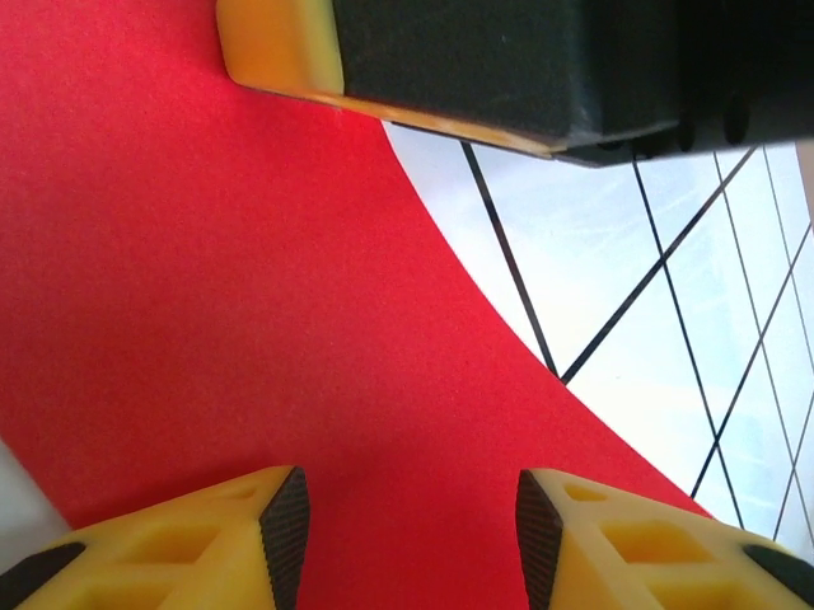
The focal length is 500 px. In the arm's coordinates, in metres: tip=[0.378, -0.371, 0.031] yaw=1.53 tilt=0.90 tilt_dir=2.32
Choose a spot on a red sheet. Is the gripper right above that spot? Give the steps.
Red sheet: at (235, 295)
Spot straight below the gripper: (349, 475)
Error right in the picture ≈ -0.027 m
Error up in the picture ≈ 0.036 m
Picture right, in the arm's axes = (cos(yaw), sin(yaw)) = (cos(1.53), sin(1.53)) = (0.041, 0.999)
Picture up, in the arm's axes = (-sin(yaw), cos(yaw)) = (-0.999, 0.041)
Move = error right · picture right + error up · picture up = -0.027 · (0.041, 0.999) + 0.036 · (-0.999, 0.041) = (-0.037, -0.025) m
Goal = tip + move = (0.378, -0.371) + (-0.037, -0.025) = (0.341, -0.396) m
Distance to move = √((-0.037)² + (-0.025)²) = 0.045 m
Lined up (within 0.02 m)? 0.045 ≥ 0.02, so no
